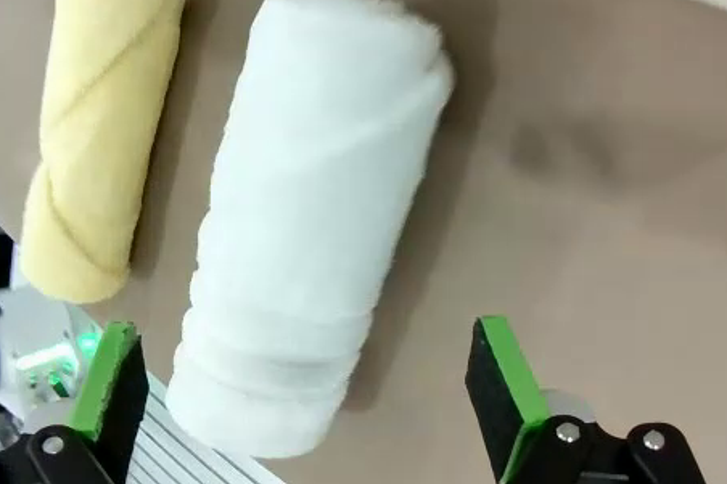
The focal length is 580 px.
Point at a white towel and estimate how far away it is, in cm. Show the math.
Position in the image: (316, 229)
Opposite edges: (210, 202), (394, 252)
Size in the image = sqrt((394 - 210)^2 + (252 - 202)^2) = 191 px
Physical size: about 8.0 cm
Depth = focal length * physical size / size in the image = 580 * 8.0 / 191 = 24.3 cm
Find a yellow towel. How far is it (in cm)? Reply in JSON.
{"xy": [102, 163], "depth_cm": 32.6}
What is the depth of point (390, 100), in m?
0.211
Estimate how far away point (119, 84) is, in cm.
31.4
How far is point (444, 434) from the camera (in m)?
0.260
